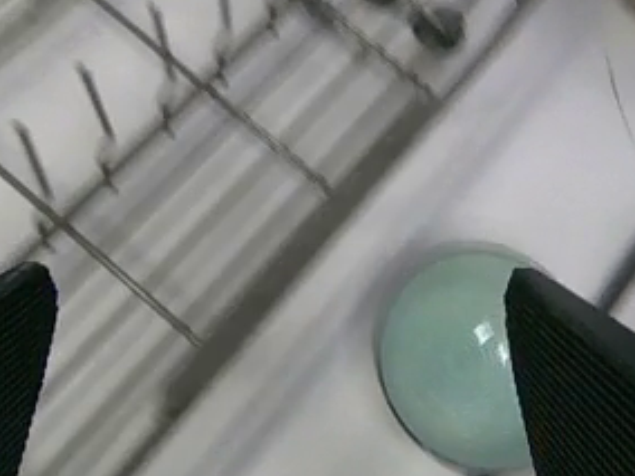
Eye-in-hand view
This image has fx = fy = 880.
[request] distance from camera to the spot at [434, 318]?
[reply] 471 mm
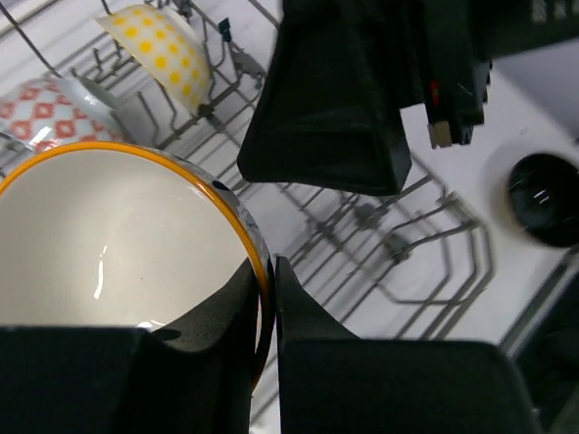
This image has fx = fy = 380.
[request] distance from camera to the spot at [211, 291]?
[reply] 160 mm
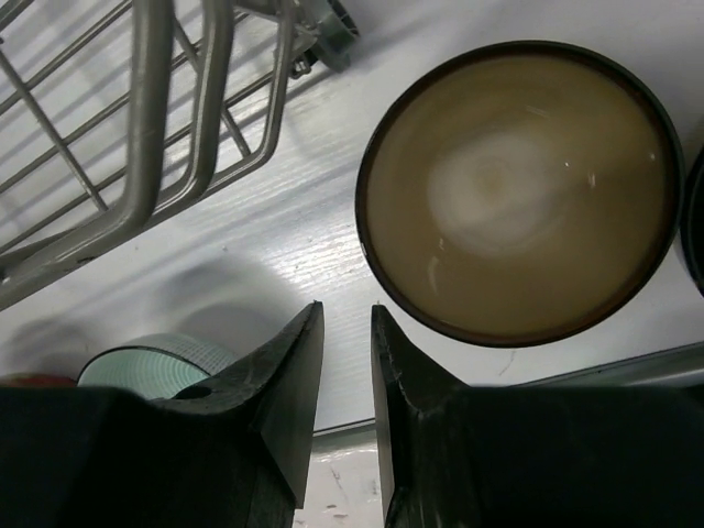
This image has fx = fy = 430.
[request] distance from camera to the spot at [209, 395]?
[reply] 73 mm
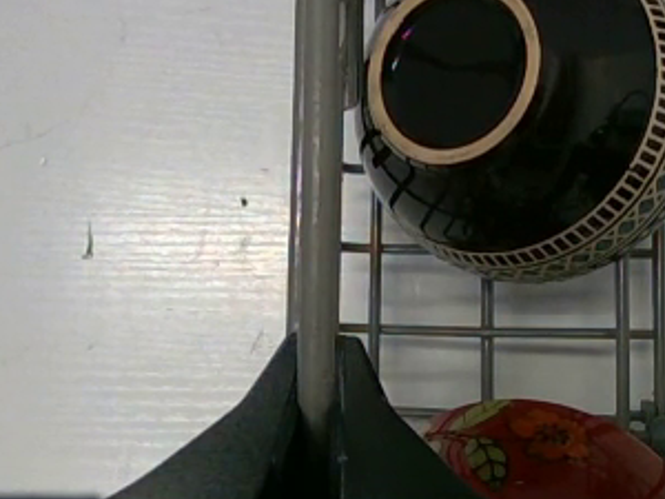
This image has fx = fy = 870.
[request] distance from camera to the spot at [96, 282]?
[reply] 352 mm
